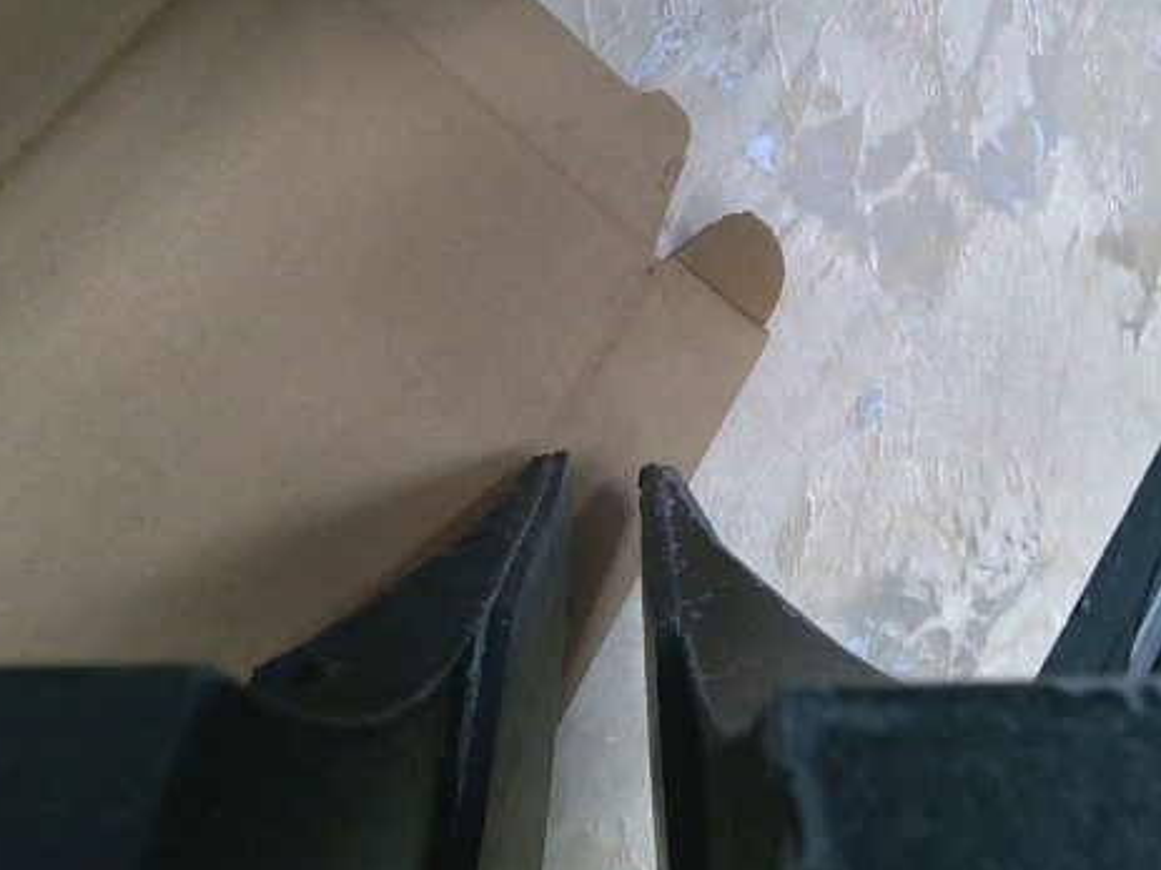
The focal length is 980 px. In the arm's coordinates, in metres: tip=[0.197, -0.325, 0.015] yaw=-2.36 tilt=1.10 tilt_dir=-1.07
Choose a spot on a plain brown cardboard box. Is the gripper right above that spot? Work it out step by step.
Plain brown cardboard box: pixel (249, 221)
Going straight down, the gripper lands at: (572, 486)
Error right in the image ≈ -0.052 m
Error up in the image ≈ 0.036 m
Image right, in the arm's axes = (cos(yaw), sin(yaw)) = (cos(-2.36), sin(-2.36)) = (-0.710, -0.704)
Image up, in the arm's axes = (-sin(yaw), cos(yaw)) = (0.704, -0.710)
Move = error right * image right + error up * image up = -0.052 * (-0.710, -0.704) + 0.036 * (0.704, -0.710) = (0.062, 0.011) m
New position = tip + move = (0.197, -0.325) + (0.062, 0.011) = (0.259, -0.314) m
Distance to move = sqrt(0.062^2 + 0.011^2) = 0.063 m
Lined up (within 0.02 m)? 0.063 >= 0.02, so no
